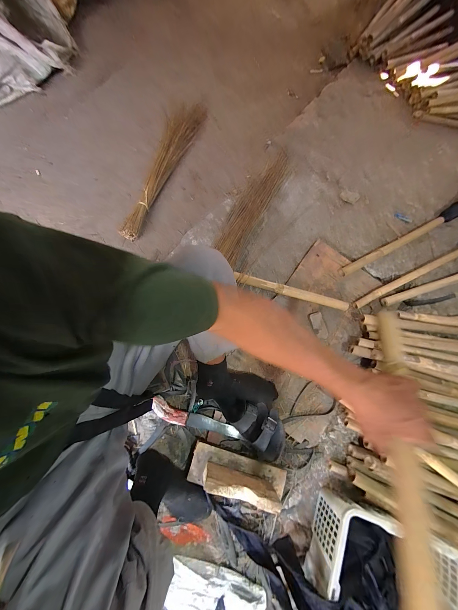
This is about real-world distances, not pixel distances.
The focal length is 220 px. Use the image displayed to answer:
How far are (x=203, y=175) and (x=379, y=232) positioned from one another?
78.8cm

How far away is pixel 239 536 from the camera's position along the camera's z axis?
58.7 cm

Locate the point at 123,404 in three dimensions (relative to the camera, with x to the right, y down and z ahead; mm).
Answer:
(-222, 210, 464)

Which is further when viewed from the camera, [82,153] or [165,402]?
[82,153]

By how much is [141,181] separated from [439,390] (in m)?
1.314

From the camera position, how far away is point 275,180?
95.5 centimetres

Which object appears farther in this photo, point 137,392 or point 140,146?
point 140,146

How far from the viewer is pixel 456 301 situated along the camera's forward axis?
82.7 cm

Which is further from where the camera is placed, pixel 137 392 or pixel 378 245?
pixel 378 245

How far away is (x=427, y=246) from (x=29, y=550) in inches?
52.81

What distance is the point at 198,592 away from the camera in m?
0.543

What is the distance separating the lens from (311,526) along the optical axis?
595 millimetres

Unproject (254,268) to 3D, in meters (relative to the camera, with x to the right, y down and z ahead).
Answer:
(0.095, -0.139, 0.832)

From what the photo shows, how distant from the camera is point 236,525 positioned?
0.597m

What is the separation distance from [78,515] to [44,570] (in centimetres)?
5.5

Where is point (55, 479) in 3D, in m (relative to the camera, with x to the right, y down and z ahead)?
(-0.278, 0.280, 0.353)

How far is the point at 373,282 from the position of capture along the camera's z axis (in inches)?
33.34

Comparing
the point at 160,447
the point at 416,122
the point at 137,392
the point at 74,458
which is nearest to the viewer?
the point at 74,458

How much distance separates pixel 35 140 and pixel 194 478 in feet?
4.458

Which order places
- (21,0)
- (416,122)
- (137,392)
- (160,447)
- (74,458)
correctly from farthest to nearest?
(416,122), (21,0), (160,447), (137,392), (74,458)

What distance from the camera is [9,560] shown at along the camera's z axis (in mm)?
280

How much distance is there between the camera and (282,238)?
883mm
